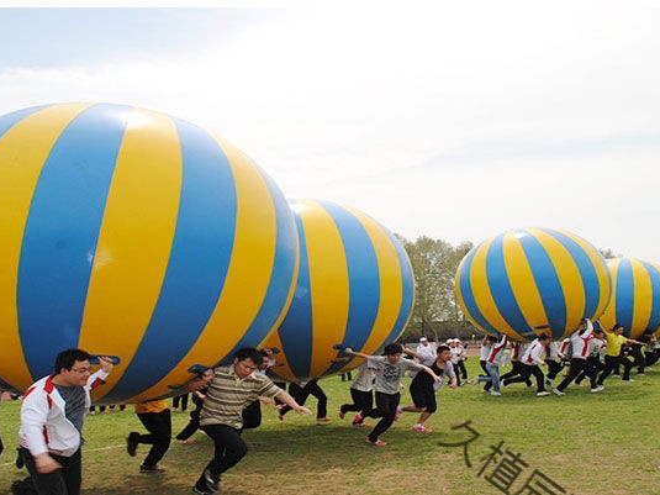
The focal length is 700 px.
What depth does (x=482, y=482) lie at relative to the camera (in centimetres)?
662

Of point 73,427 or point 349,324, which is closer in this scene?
point 73,427

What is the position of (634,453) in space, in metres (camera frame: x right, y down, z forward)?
(3.32, 2.24, 7.61)

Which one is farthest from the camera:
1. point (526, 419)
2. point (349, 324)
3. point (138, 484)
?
point (526, 419)

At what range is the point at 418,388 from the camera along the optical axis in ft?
32.2

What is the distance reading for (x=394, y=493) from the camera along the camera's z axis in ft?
20.7

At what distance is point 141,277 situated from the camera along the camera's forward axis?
5040 millimetres

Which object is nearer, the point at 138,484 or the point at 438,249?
the point at 138,484

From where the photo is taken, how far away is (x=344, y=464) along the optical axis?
25.2ft

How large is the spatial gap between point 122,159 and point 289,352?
3.83m

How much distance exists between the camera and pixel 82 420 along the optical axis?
16.9 ft

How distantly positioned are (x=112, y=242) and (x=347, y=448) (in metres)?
4.86

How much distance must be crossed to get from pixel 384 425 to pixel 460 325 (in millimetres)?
56451

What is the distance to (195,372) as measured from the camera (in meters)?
5.72

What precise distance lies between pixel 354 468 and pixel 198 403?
1823 millimetres

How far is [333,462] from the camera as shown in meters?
7.84

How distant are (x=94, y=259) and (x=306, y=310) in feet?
12.0

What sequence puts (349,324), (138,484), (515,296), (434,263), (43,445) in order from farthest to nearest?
1. (434,263)
2. (515,296)
3. (349,324)
4. (138,484)
5. (43,445)

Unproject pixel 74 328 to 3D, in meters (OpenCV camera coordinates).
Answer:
(-1.82, 0.58, 5.00)

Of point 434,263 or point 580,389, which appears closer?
point 580,389

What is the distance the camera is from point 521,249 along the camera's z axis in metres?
13.8

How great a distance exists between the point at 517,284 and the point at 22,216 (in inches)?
412

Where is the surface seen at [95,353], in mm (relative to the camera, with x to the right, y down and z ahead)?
(-1713, 776, 5136)
